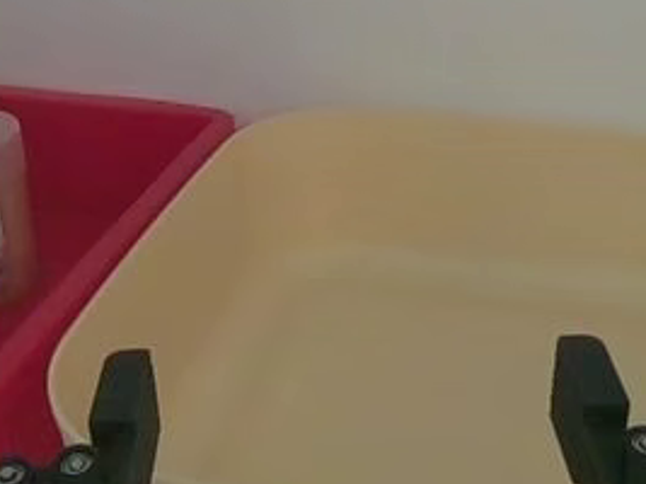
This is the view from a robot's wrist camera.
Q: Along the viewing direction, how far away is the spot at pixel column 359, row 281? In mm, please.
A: about 454 mm
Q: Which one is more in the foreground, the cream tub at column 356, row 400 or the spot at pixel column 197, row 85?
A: the cream tub at column 356, row 400
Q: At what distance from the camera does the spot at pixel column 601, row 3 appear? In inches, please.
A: about 16.0 in
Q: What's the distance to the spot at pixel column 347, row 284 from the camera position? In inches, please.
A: about 17.8 in
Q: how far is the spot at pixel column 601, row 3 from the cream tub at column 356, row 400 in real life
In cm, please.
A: about 19.9 cm
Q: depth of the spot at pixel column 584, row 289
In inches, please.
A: about 17.5 in
